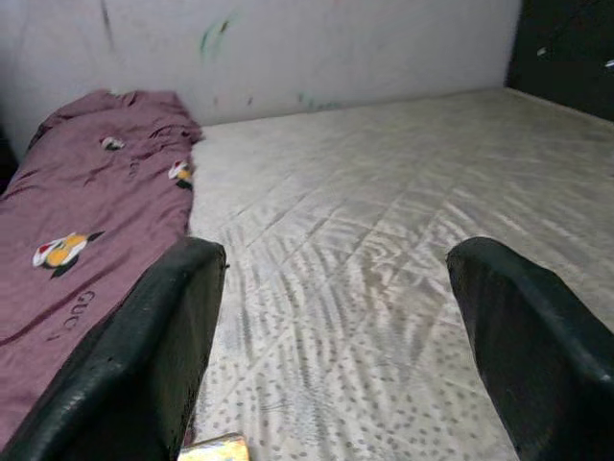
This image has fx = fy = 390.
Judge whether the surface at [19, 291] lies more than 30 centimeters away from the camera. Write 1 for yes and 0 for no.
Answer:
1
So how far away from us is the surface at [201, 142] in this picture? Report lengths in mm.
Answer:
1167
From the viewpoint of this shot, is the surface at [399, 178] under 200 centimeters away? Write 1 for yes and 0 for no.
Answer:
1
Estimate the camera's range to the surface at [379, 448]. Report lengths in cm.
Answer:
40.7
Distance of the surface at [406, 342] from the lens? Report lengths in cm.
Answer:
52.0
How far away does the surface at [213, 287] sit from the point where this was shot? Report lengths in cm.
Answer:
9.4
